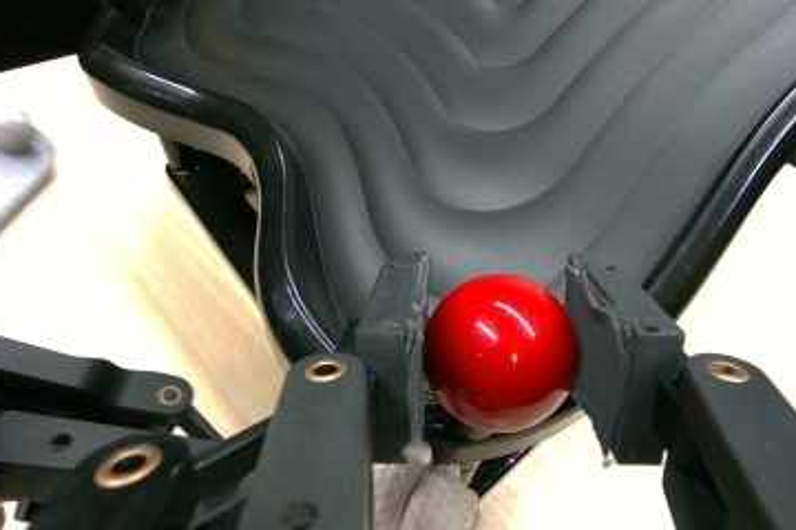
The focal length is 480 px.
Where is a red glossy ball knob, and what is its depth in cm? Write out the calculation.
Position in the image: (500, 352)
Edge pixels: (495, 274), (508, 432)
Size in the image = √((508 − 495)² + (432 − 274)²) = 159 px
Actual size ≈ 3.0 cm
Depth = focal length × actual size / size in the image = 480 × 3.0 / 159 = 9.1 cm
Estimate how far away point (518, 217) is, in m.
0.15
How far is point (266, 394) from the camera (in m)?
0.23
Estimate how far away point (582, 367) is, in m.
0.09
